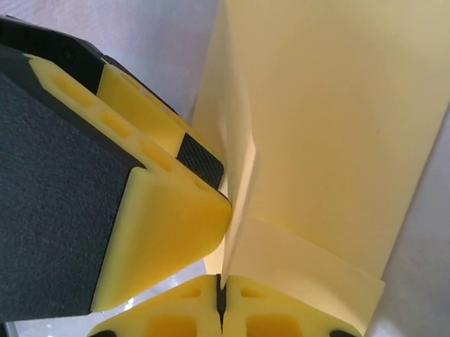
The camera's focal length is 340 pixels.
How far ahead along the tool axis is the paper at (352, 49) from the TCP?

About 0.038 meters, forward only.

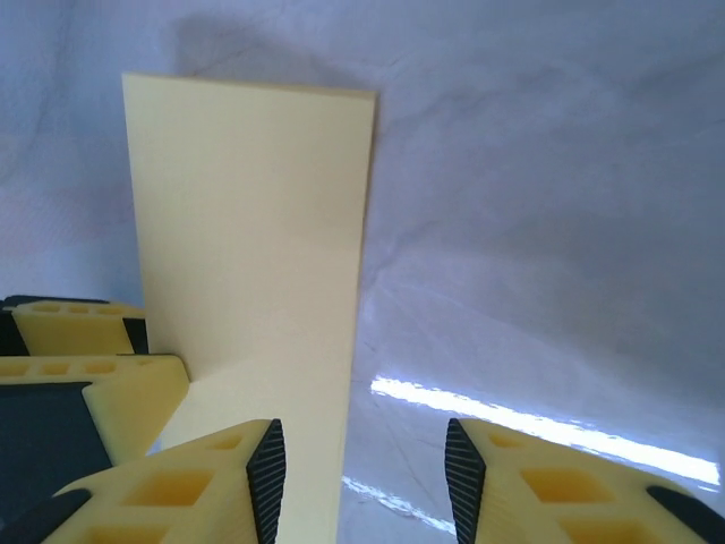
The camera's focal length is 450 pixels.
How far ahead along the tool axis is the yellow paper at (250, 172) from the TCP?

About 0.073 meters, forward only.

